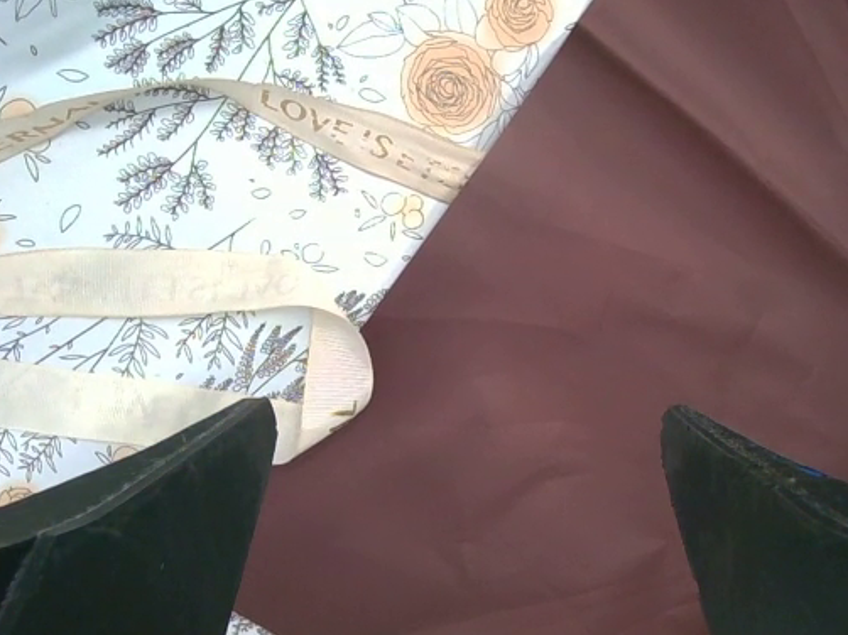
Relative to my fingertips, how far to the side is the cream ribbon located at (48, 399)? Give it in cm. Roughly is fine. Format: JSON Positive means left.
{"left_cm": 16}
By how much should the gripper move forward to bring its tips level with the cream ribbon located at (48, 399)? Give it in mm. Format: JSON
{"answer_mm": 56}
